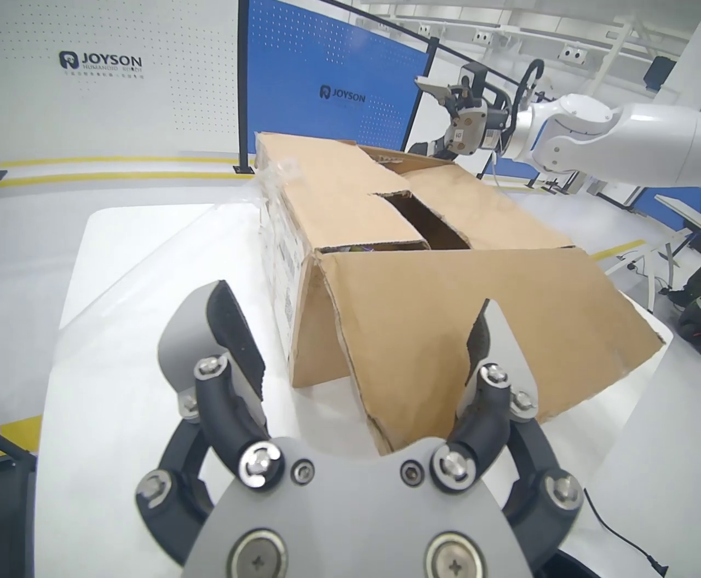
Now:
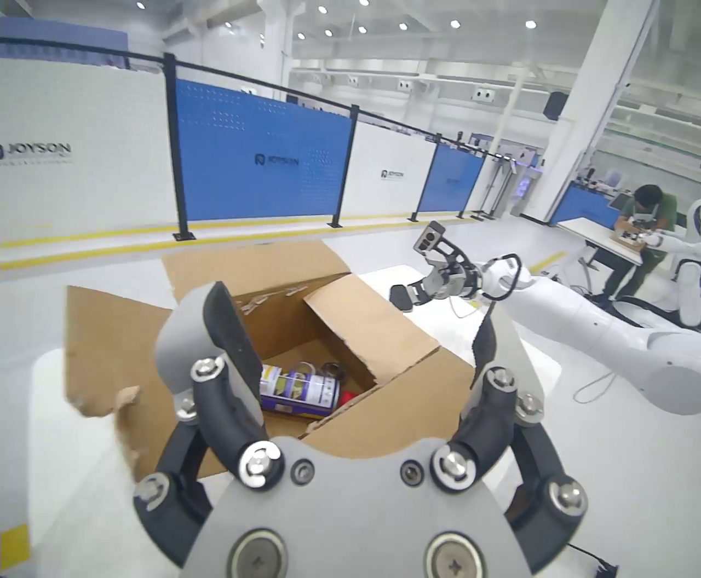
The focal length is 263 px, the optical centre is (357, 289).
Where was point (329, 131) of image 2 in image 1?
[401, 67]
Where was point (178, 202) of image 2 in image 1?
[240, 132]
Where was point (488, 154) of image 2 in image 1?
hidden
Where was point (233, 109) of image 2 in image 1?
[304, 31]
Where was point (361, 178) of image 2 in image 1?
[428, 126]
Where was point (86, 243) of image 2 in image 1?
[152, 166]
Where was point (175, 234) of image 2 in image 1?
[235, 167]
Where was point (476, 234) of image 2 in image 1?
[545, 206]
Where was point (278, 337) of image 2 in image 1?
hidden
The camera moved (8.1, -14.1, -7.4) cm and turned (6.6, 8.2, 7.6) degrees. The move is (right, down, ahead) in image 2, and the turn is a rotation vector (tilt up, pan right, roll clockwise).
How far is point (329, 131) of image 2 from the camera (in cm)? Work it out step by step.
Match in image 1: (401, 67)
Lens distortion: too large to triangulate
Depth by eye ≈ 226.4 cm
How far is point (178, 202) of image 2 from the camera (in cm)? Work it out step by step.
Match in image 1: (240, 132)
Lens distortion: too large to triangulate
Depth by eye ≈ 186.5 cm
